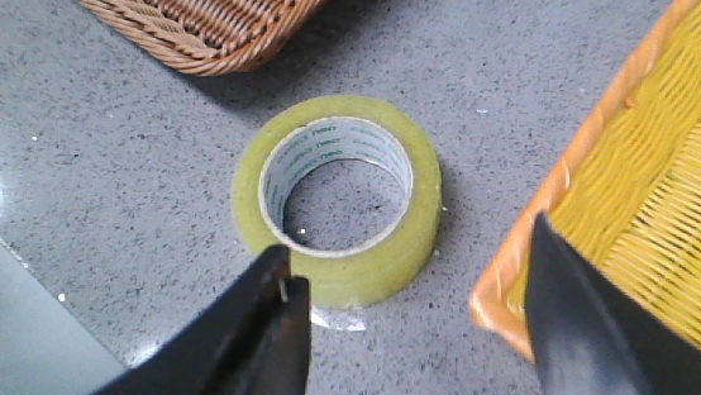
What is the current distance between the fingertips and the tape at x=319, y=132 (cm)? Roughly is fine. 25 cm
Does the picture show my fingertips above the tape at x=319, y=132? No
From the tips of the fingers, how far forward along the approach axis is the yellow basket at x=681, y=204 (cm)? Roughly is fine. 22 cm
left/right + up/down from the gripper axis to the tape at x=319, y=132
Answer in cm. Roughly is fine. Left 5 cm and down 6 cm
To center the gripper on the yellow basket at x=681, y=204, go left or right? Right
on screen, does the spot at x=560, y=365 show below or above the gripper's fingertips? Below
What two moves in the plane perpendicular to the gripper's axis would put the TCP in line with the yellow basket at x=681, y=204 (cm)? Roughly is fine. Right 15 cm and down 10 cm
